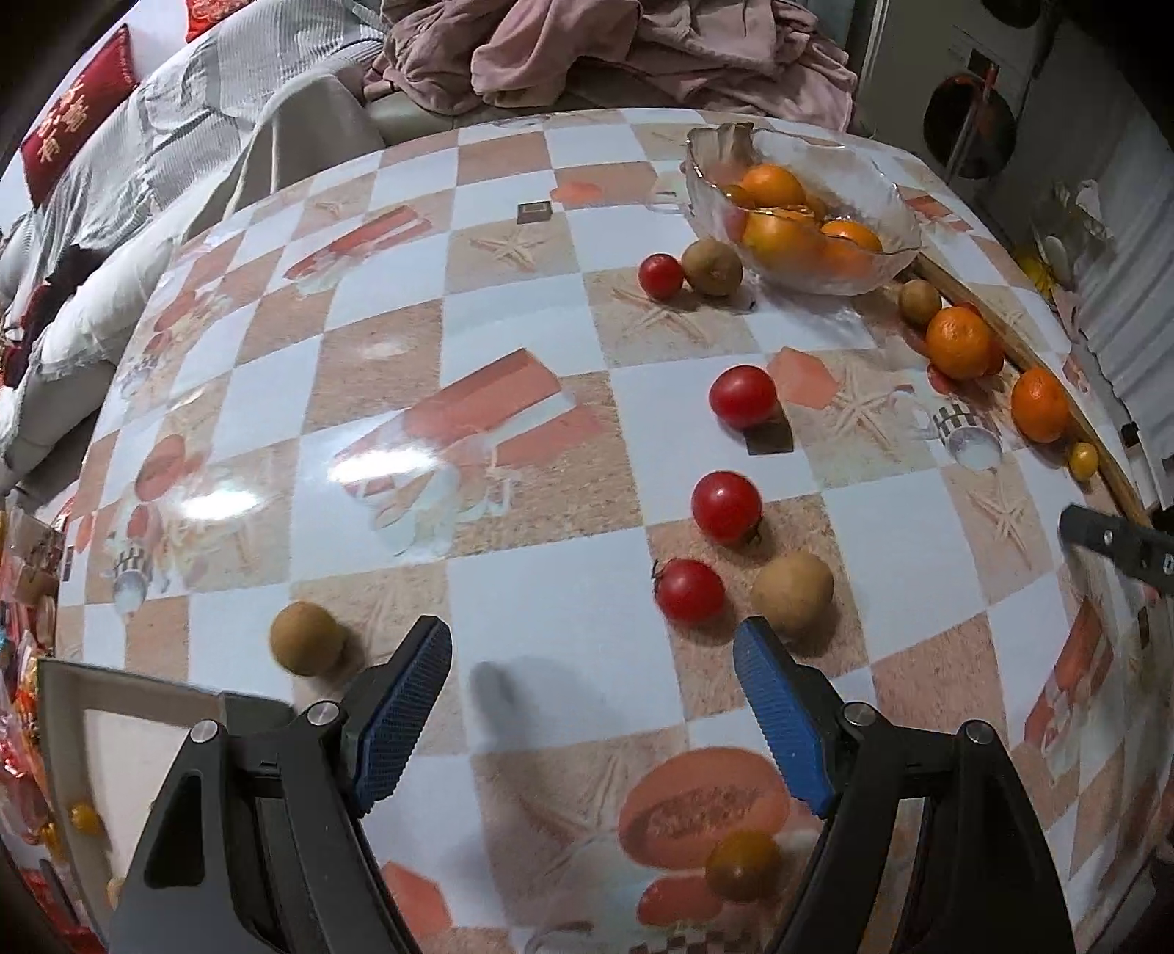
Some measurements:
the red tomato located at (690, 591) span across = 20 millimetres.
the checkered table located at (513, 587) vs the brown fruit located at (793, 595) closest = The brown fruit.
the red tomato located at (690, 591) camera depth = 123 millimetres.
